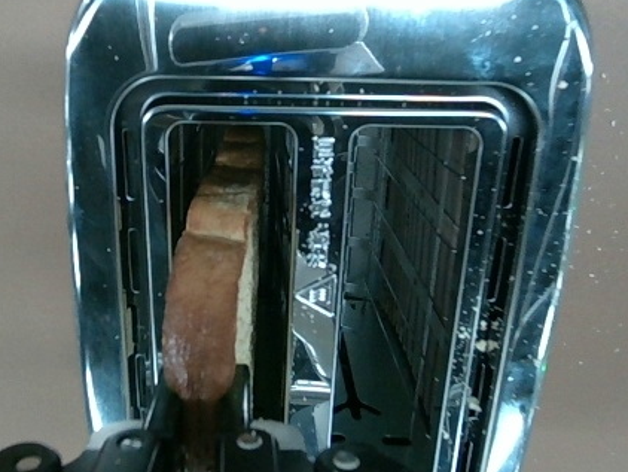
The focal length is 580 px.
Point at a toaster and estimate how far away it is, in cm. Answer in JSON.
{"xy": [402, 52], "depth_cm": 15.1}
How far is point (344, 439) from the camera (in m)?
0.23
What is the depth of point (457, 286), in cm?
17.6
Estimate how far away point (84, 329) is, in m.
0.18
